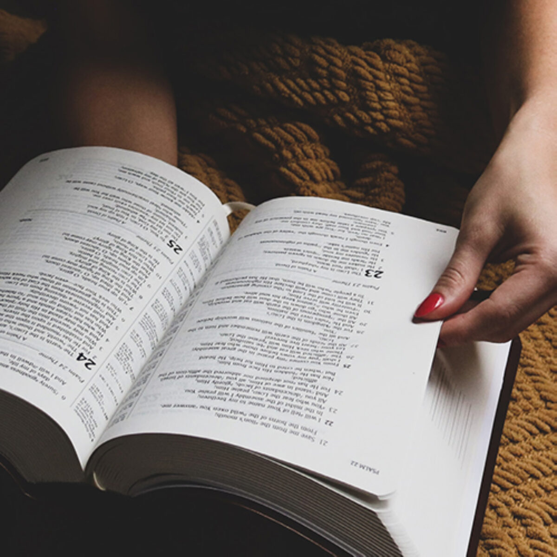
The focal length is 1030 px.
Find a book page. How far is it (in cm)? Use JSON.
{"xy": [303, 342], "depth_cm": 56.0}
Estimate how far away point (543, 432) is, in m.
0.643
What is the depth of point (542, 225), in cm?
57.3
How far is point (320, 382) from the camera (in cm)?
53.9
